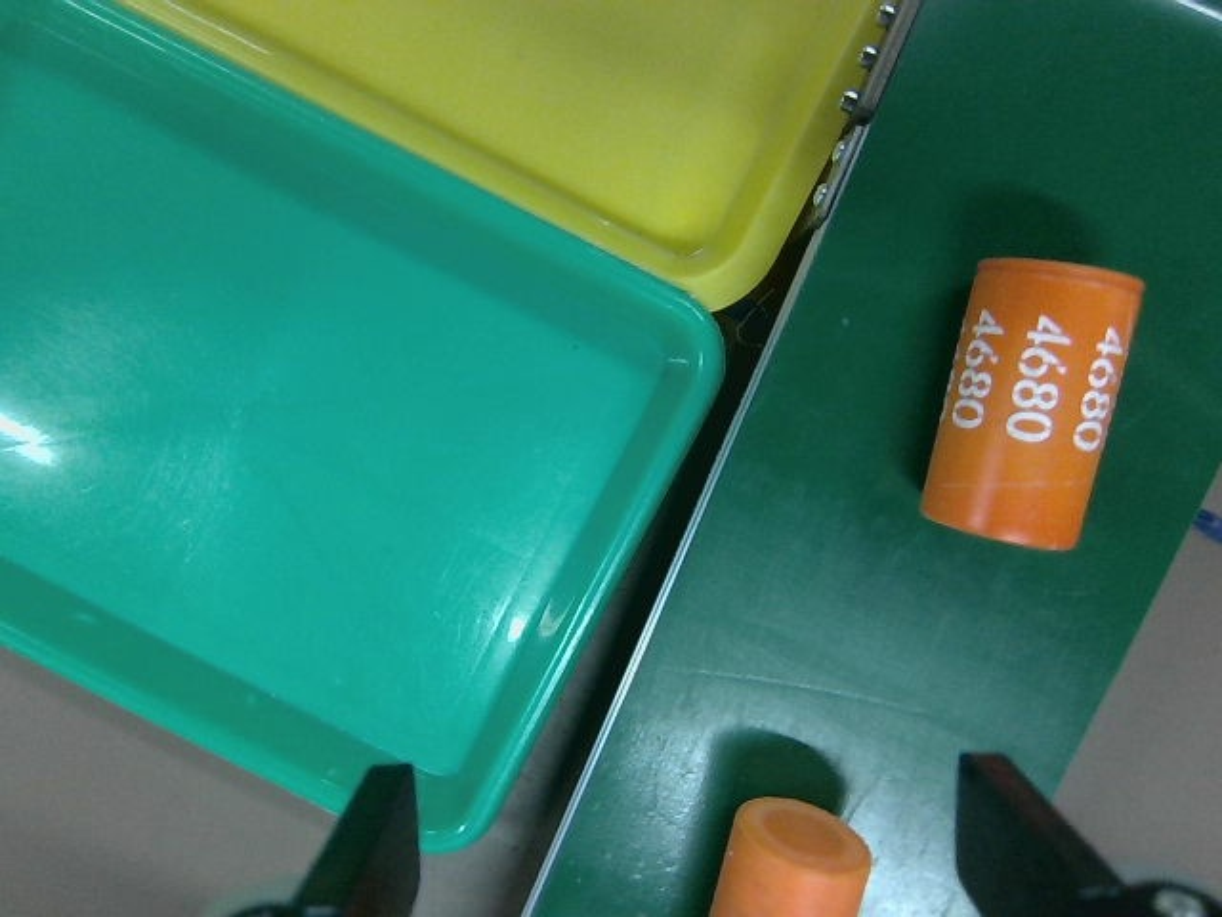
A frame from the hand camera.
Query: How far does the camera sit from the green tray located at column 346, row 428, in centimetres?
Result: 36.4 centimetres or so.
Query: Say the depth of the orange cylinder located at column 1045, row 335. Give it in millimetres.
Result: Somewhere near 248 millimetres.
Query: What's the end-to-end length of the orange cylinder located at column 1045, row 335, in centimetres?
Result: It's about 7.9 centimetres long.
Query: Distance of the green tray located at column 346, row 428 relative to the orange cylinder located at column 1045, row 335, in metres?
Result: ~0.259 metres
